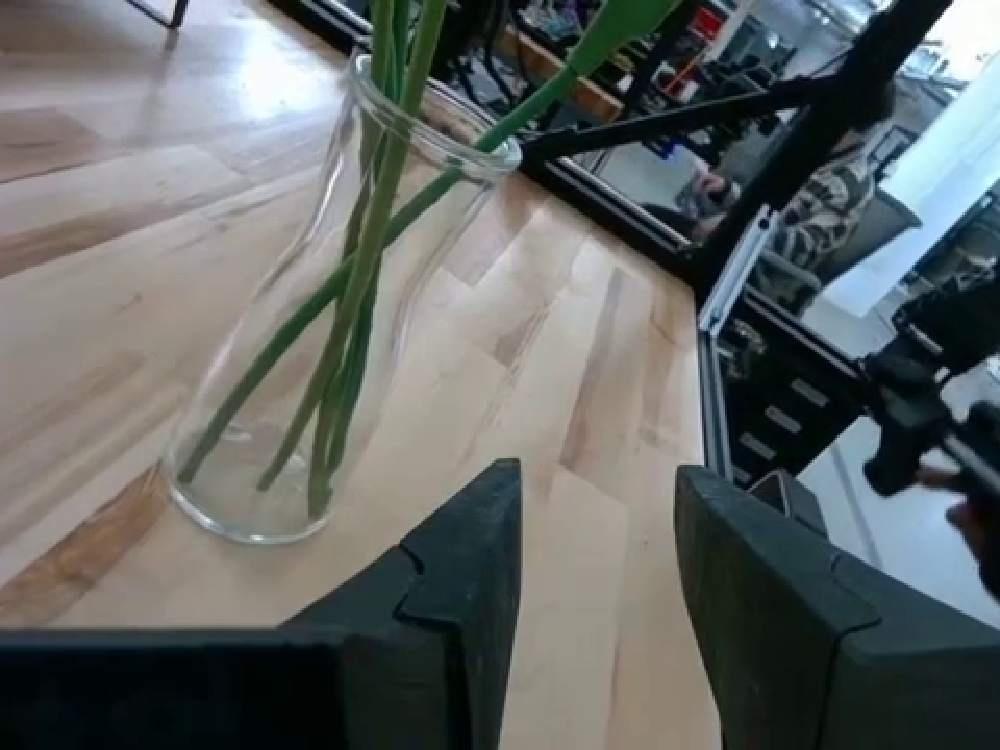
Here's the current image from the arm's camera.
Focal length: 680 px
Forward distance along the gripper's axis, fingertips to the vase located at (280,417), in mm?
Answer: 89 mm from the fingertips.
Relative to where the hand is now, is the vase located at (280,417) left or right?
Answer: I'm going with left.
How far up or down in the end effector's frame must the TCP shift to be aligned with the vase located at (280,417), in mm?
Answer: It's 24 mm down in the gripper's frame.
